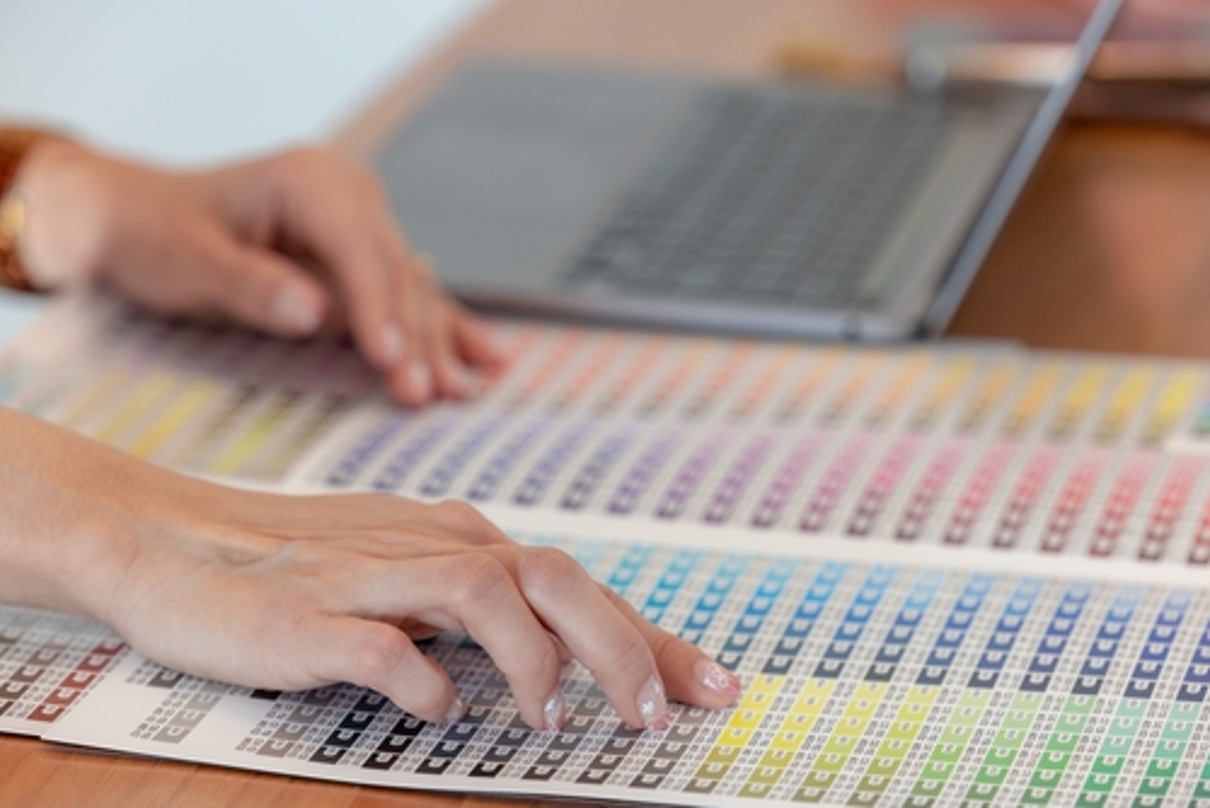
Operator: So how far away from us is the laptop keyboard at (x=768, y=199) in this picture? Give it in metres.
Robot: It's roughly 1.378 metres from the lens.
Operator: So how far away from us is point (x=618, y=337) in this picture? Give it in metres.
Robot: It's roughly 1.300 metres from the lens.
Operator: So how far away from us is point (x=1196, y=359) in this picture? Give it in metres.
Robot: It's roughly 1.243 metres from the lens.
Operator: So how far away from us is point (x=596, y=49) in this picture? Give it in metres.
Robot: It's roughly 1.550 metres from the lens.
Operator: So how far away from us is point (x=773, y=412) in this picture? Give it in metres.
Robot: It's roughly 1.228 metres from the lens.
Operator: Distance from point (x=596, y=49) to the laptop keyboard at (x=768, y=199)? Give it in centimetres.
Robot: Roughly 21.1 centimetres in a straight line.
